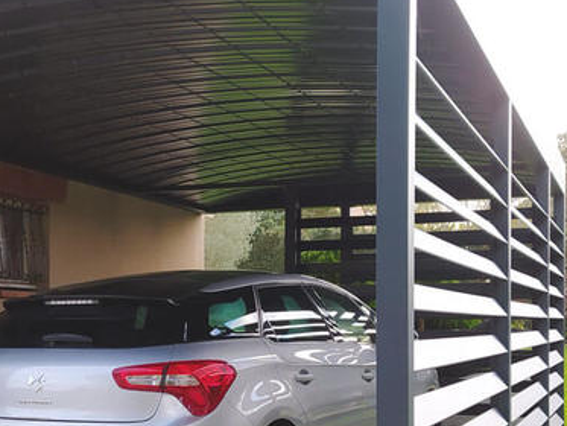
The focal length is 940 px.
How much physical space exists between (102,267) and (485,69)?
5597 millimetres

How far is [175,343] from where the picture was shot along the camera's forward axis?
4.69 m

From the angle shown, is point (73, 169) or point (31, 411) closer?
point (31, 411)

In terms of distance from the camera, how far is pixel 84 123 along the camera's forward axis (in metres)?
7.34

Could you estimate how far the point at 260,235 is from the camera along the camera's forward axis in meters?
25.7

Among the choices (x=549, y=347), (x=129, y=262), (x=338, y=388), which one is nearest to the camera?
(x=338, y=388)

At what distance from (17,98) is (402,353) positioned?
4027 millimetres

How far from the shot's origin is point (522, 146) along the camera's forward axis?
7.50 meters

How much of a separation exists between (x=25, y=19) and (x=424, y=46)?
7.11 feet

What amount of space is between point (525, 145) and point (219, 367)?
3724 millimetres

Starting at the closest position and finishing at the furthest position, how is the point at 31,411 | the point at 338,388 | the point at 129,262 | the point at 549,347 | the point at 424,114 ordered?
1. the point at 31,411
2. the point at 338,388
3. the point at 424,114
4. the point at 549,347
5. the point at 129,262

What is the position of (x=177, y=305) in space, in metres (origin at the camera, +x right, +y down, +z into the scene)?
(-0.55, 0.48, 4.88)

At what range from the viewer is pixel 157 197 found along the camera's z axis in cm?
1108

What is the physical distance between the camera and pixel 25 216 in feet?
28.9

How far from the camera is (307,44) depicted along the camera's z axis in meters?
5.79

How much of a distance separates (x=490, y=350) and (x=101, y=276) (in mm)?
5714

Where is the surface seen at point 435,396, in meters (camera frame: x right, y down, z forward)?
(0.62, 0.75, 3.90)

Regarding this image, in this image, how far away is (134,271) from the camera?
1074cm

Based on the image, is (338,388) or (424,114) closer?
(338,388)

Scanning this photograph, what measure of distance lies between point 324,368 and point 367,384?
25.2 inches

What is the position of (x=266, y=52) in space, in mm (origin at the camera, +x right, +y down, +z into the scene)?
(-114, -968, 5917)

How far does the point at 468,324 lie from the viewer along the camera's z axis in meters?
11.1
